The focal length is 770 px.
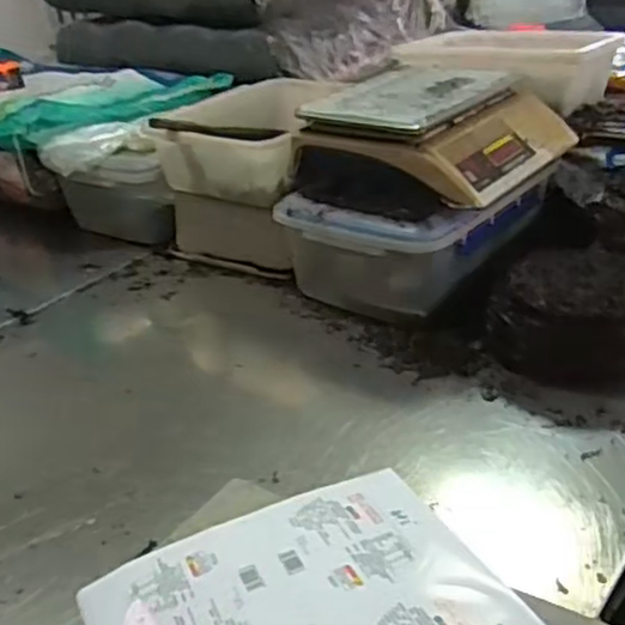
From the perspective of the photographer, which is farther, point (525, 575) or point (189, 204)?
point (189, 204)

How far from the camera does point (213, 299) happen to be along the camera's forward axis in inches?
61.47

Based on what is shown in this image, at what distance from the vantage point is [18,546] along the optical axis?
0.825 metres

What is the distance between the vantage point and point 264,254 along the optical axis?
1.389m

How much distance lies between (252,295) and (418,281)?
0.374 meters

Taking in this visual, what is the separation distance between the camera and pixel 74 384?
3.576ft

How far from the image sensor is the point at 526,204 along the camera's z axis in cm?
128.4

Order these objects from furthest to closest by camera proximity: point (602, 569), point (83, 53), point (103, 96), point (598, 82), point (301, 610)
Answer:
point (83, 53), point (103, 96), point (598, 82), point (602, 569), point (301, 610)

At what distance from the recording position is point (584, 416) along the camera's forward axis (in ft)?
3.084

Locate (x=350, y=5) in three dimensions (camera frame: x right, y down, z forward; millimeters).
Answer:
(103, -819, 2114)

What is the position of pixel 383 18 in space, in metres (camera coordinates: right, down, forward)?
(0.203, -0.824, 2.218)

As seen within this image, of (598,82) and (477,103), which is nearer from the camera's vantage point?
(477,103)

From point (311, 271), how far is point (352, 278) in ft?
0.232

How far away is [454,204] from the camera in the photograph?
1.073 metres

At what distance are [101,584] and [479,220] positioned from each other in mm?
707

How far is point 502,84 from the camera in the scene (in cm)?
125.8

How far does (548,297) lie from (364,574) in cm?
48.8

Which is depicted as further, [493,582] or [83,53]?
[83,53]

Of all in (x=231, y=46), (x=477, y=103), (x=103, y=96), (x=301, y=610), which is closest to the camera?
(x=301, y=610)

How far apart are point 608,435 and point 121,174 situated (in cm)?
104.1

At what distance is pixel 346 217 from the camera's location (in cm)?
114.7

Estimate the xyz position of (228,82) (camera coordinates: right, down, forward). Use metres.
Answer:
(-0.197, -0.542, 1.868)

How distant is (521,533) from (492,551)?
0.038 meters
